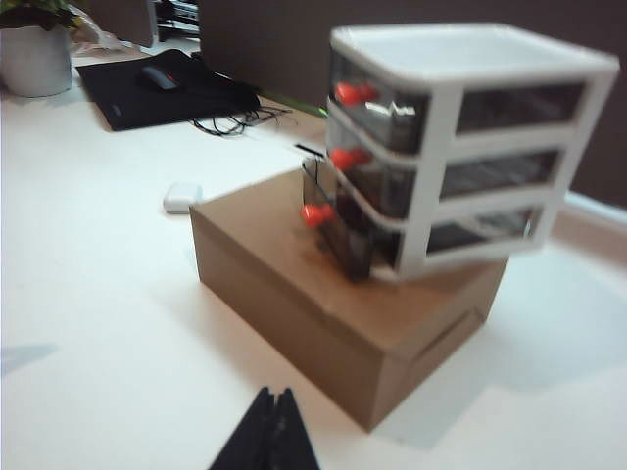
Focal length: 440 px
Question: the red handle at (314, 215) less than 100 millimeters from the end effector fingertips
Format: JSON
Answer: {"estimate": false}

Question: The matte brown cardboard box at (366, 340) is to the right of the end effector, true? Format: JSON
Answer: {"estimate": true}

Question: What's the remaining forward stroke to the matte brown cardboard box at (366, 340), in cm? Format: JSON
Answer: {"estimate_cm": 15.1}

